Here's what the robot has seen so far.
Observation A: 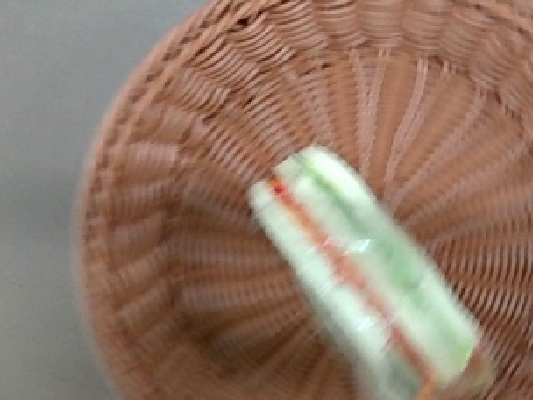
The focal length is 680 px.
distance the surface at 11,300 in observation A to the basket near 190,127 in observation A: 15.7 cm
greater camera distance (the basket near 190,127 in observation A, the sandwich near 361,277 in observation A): The basket
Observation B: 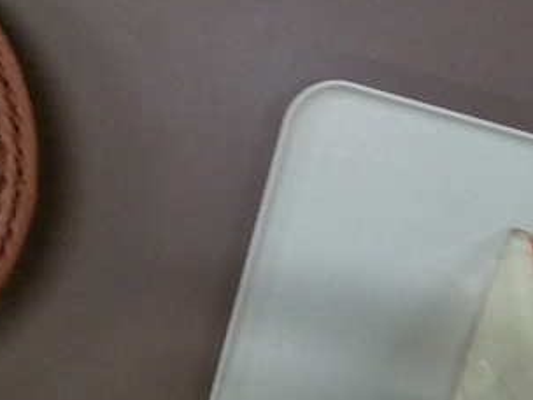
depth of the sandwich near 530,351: 40.9 cm
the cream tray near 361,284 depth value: 44.6 cm
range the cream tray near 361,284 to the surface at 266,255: 6.7 cm
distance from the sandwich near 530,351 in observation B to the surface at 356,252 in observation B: 12.6 cm
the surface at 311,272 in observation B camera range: 45.0 cm
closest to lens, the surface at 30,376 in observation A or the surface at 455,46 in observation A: The surface at 455,46 in observation A
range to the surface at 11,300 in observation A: 41.6 cm
